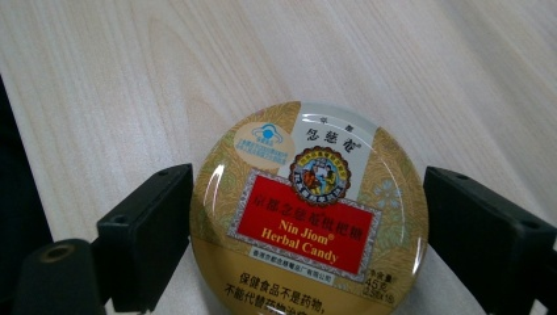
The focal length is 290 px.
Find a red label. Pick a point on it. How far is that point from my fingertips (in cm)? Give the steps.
Where the fingertips would meet: at (300, 174), depth ≈ 11.2 cm
Red label: at (322, 232), depth ≈ 8.1 cm
Forward = object depth - fingertip depth = 8.1 - 11.2 = -3.1 cm
Right of the fingertips ≈ 0.4 cm
Down from the fingertips ≈ 1.5 cm
Total distance = sqrt(forward^2 + right^2 + down^2) = sqrt((-3.1)^2 + 0.4^2 + 1.5^2) = 3.5 cm
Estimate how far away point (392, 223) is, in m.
0.082
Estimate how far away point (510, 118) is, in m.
0.112
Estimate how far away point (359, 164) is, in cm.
8.5
